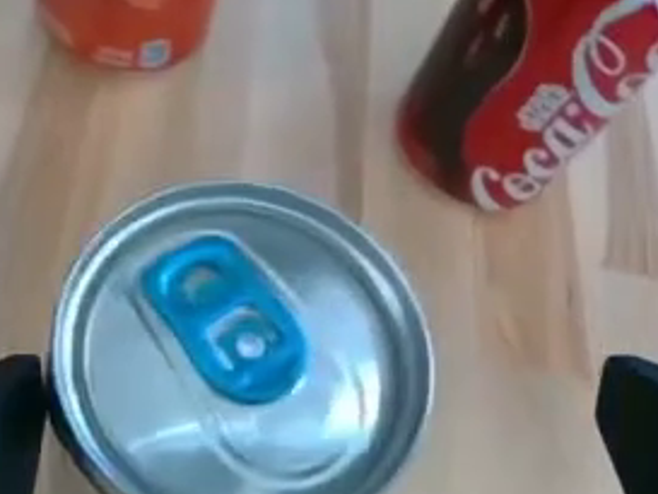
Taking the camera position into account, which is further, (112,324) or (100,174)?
(100,174)

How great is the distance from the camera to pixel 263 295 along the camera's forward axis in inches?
4.26

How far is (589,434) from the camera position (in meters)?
0.272

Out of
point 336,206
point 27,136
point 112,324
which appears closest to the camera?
point 112,324

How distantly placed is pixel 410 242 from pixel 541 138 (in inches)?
2.31

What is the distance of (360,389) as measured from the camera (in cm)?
10.9

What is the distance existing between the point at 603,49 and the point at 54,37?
0.603 feet

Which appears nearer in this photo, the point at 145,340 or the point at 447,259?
the point at 145,340

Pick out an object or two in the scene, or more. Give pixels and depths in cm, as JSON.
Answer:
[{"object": "silver can", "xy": [235, 379], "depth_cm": 10.3}, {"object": "red cola can", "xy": [577, 42], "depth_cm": 22.7}]

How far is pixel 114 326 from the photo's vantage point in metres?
0.101

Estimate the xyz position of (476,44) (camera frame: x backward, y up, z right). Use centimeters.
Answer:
(-25.4, 6.4, 4.6)

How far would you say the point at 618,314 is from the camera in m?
0.302

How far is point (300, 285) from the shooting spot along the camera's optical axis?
11.1 centimetres

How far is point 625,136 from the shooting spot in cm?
35.1

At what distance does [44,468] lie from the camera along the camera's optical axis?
0.213 m

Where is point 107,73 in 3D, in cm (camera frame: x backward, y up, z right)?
(-28.5, 6.4, -8.2)

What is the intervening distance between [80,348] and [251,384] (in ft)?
0.074

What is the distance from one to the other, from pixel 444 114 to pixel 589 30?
6.4cm
